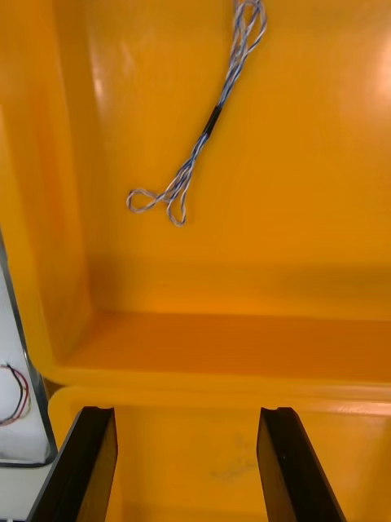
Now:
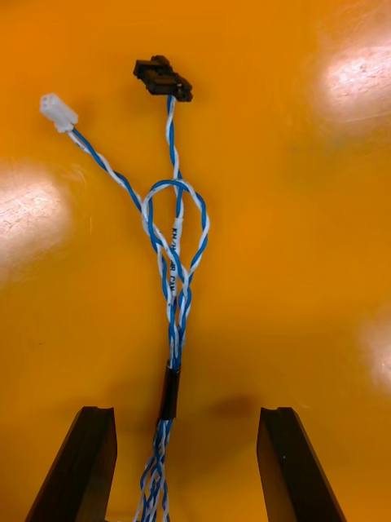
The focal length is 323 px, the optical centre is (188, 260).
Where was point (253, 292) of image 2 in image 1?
[271, 81]
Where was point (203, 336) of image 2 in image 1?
[238, 97]
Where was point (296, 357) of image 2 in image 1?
[279, 128]
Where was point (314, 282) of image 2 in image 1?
[302, 86]
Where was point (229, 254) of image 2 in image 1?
[267, 54]
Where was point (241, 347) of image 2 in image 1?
[254, 111]
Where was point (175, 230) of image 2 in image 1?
[247, 28]
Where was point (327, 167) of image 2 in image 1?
[330, 22]
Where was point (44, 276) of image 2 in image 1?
[174, 32]
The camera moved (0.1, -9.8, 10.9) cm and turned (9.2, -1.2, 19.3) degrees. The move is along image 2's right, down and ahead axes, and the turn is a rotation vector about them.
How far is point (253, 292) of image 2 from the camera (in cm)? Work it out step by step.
In image 1: (271, 81)
Lens distortion: small
Without the rotation = (271, 81) rotated by (-9.2, 1.2, -19.3) degrees = (220, 126)
Disparity in y = 126 - 292 = -166 px
Pixels from centre = 126 - 260 = -134 px
Depth = (focal length * move down - pixels from centre * move ahead) / disparity = (323 * (-9.8) - (-134) * 10.9) / (-166) = (-3165.4 - (-1460.6)) / (-166) = -1704.8 / (-166) = 10.3 cm
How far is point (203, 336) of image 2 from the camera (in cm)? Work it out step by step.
In image 1: (238, 97)
Lens distortion: small
Without the rotation = (238, 97) rotated by (-9.2, 1.2, -19.3) degrees = (196, 149)
Disparity in y = 149 - 336 = -187 px
Pixels from centre = 149 - 260 = -111 px
Depth = (focal length * move down - pixels from centre * move ahead) / disparity = (323 * (-9.8) - (-111) * 10.9) / (-187) = (-3165.4 - (-1209.9)) / (-187) = -1955.5 / (-187) = 10.5 cm
